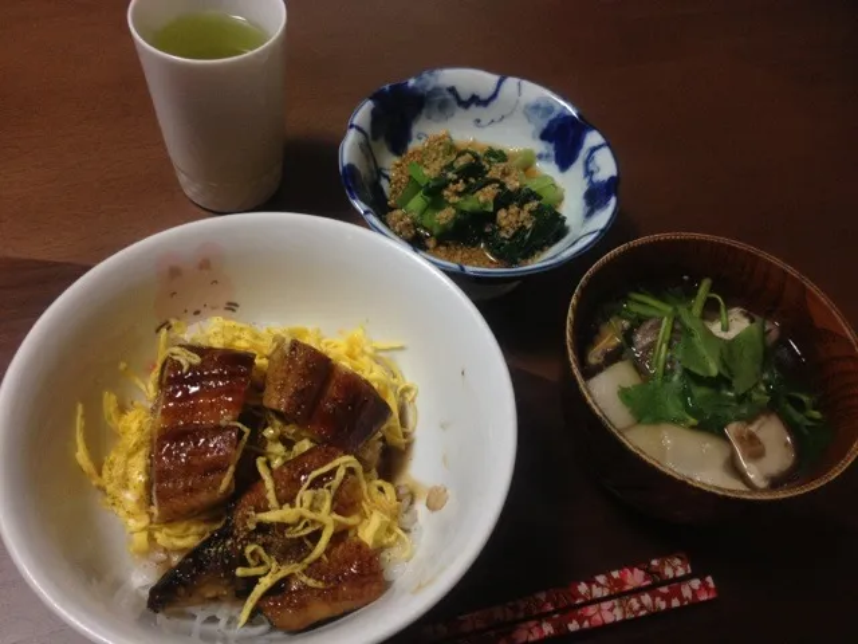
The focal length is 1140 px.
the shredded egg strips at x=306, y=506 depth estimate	38.1 centimetres
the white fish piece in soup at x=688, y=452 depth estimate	41.3 centimetres
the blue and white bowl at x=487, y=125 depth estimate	54.3 centimetres
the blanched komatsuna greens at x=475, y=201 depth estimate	49.6 centimetres
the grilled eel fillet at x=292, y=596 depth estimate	37.1 centimetres
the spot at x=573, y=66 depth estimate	60.5 centimetres
